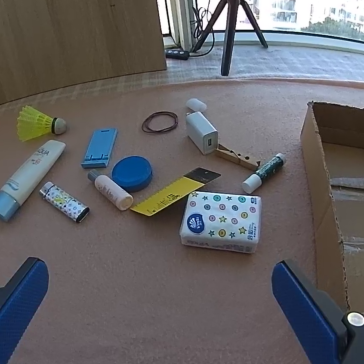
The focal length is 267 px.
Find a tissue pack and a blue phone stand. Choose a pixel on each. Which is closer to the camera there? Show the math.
Tissue pack: at (221, 222), depth ≈ 24.5 cm
Blue phone stand: at (99, 153), depth ≈ 36.5 cm
Depths: 24.5 < 36.5
Answer: tissue pack
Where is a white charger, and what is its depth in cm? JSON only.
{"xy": [202, 138], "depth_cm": 32.0}
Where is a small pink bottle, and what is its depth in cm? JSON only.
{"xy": [112, 191], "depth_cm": 29.9}
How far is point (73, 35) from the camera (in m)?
0.45
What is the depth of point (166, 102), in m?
0.43
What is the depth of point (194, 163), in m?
0.34
